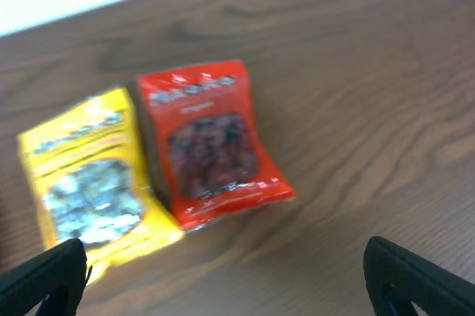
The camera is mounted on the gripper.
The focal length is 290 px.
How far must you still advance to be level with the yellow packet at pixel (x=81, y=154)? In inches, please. 6.4 inches.
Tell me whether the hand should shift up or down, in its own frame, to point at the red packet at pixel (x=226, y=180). Down.
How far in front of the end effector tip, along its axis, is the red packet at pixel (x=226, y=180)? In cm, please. 14.9 centimetres.
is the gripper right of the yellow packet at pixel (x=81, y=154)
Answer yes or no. Yes.
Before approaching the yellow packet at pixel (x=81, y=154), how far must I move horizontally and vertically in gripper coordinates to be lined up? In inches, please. 5.0 inches to the left, 1.4 inches down.
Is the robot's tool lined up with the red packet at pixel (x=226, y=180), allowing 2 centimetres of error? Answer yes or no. No.
